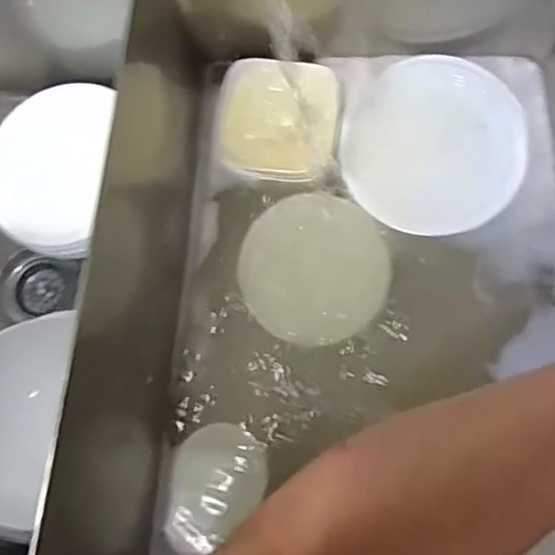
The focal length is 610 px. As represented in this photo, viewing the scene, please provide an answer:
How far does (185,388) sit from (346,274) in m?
0.23

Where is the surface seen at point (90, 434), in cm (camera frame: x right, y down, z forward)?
(-19.4, 15.8, 70.5)

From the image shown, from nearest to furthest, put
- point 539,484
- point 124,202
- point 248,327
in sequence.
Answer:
point 539,484
point 124,202
point 248,327

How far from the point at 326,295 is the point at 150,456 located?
0.863ft

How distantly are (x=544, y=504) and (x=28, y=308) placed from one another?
0.75 metres

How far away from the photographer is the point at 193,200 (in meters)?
0.78

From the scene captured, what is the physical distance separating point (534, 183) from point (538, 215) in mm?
39

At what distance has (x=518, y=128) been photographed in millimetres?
714

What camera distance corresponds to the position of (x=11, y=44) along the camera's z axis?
951 millimetres

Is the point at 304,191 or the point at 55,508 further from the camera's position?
the point at 304,191

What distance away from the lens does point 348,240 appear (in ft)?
2.45

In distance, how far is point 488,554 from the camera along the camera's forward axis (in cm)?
30.4

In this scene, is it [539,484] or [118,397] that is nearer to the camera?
[539,484]

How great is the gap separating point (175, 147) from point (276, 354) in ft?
0.95

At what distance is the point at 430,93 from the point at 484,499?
564mm

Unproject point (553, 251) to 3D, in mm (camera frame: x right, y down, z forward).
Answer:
(326, -32, 705)

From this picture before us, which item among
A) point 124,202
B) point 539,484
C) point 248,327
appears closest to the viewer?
point 539,484

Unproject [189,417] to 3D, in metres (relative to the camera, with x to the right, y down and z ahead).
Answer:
(-0.095, 0.148, 0.726)

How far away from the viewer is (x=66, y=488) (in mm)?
692

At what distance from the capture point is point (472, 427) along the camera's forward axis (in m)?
0.29

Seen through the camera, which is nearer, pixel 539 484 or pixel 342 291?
pixel 539 484

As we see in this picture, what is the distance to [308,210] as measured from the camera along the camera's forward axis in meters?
0.76

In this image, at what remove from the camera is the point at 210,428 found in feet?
2.37
